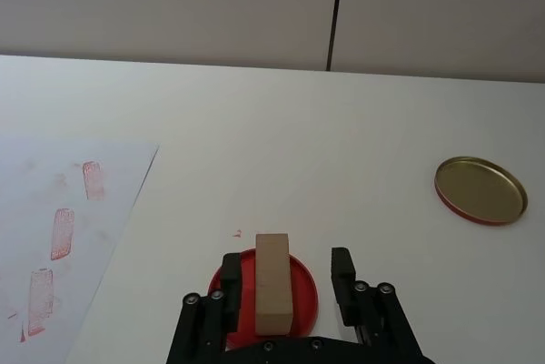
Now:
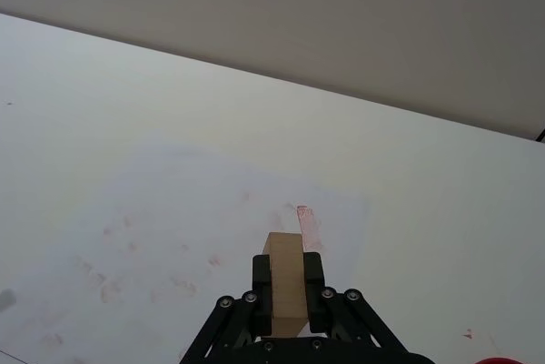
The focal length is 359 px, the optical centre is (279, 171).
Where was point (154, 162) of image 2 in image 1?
out of view
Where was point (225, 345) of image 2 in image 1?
on the gripper
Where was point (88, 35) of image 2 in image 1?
out of view
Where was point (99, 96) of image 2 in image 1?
out of view
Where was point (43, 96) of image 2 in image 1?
out of view
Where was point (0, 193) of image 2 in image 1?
out of view
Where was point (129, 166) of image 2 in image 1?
out of view
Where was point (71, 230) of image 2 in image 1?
out of view
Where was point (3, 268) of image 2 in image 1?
out of view
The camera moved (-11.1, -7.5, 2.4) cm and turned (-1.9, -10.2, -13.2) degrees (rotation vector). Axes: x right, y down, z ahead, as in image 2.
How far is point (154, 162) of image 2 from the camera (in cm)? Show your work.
Same point in image 1: out of view, so can't triangulate
Depth ≈ 34.1 cm
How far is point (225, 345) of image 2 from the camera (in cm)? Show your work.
Same point in image 1: it moves with the camera, so can't triangulate
Depth ≈ 14.0 cm
